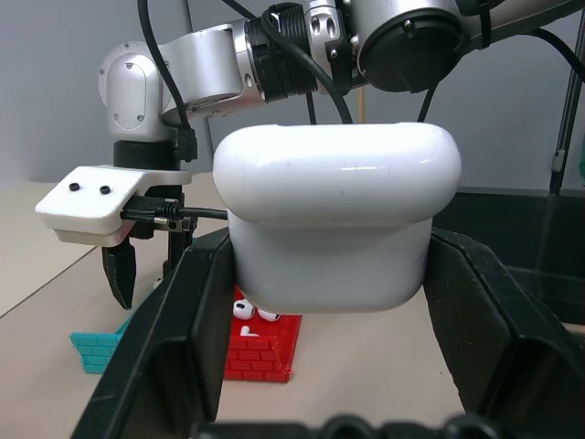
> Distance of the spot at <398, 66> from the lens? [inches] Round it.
~9 inches
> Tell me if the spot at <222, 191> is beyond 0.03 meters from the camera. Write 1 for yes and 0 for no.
1
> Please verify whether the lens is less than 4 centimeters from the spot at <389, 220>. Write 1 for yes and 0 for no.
0
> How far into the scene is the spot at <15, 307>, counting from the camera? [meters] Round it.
~0.33 meters
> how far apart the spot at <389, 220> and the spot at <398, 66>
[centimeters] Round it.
~20 centimeters
